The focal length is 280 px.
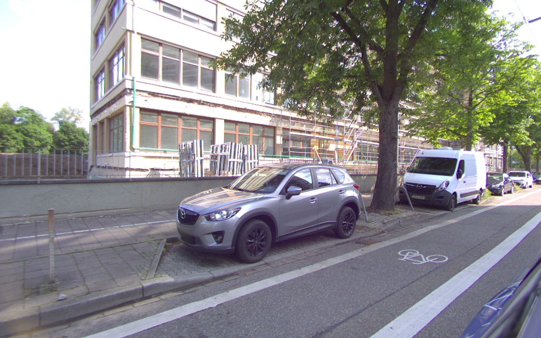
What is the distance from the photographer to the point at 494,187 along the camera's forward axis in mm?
17722

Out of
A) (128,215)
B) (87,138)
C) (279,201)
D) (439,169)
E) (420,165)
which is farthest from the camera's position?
(87,138)

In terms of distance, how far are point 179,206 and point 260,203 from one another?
1321mm

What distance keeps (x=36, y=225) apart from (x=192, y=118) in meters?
14.1

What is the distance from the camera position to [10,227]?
607 centimetres

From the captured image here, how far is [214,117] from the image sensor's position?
19.9 meters

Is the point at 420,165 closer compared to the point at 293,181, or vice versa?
the point at 293,181

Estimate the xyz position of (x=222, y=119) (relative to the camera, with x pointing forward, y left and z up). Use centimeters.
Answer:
(2054, 350, 346)

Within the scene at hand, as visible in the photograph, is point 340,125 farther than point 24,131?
No

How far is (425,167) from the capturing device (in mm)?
13150

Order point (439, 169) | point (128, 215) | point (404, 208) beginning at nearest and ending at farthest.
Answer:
point (128, 215), point (404, 208), point (439, 169)

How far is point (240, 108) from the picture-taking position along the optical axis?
70.3ft

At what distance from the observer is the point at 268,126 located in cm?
2335

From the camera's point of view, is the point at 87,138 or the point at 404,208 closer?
the point at 404,208

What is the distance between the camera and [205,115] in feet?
63.4

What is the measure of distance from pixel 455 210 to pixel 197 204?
10.8 metres

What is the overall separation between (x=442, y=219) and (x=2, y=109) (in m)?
88.8

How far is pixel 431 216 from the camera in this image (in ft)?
31.4

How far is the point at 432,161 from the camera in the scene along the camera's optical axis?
12.9 m

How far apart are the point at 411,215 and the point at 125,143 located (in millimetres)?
14876

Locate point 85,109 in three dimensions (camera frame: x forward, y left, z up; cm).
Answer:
(2537, 1682, 518)

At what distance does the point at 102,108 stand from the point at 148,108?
15.5ft

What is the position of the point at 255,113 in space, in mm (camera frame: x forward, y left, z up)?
(22398, 1203, 4272)
